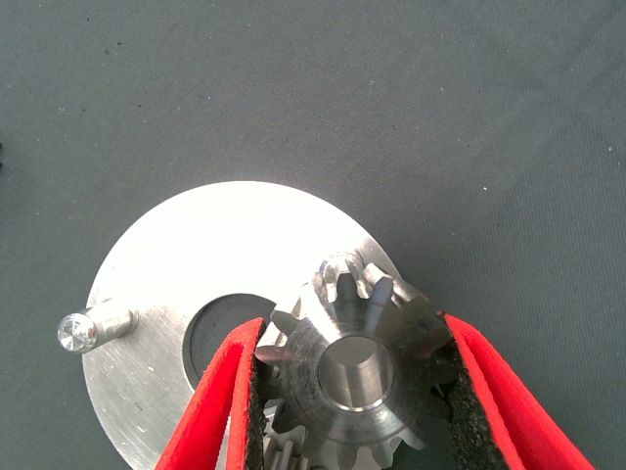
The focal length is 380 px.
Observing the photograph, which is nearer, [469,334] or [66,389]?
[469,334]

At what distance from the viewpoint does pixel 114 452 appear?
156 millimetres

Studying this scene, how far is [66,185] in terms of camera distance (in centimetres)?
15.4

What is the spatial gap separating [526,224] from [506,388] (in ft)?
0.300

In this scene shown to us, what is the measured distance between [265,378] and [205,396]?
0.044 feet

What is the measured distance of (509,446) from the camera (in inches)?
2.42

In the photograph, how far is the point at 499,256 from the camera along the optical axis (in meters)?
0.143

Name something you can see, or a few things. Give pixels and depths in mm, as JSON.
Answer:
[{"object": "plate", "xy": [216, 246], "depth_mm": 143}, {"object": "bare pin", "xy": [93, 328], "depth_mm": 125}]

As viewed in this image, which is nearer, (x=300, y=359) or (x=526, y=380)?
(x=300, y=359)

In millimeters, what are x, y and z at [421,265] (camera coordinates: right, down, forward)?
(41, 9, 146)

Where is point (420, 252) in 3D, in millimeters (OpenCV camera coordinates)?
(40, 4, 145)

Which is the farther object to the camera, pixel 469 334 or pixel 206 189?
pixel 206 189

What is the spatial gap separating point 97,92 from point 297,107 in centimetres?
8.2

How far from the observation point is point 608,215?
0.140 metres

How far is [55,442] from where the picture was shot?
15.8cm

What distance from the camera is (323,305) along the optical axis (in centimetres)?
7.8

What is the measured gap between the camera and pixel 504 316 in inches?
5.68

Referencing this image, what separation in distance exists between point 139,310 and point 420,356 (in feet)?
0.371
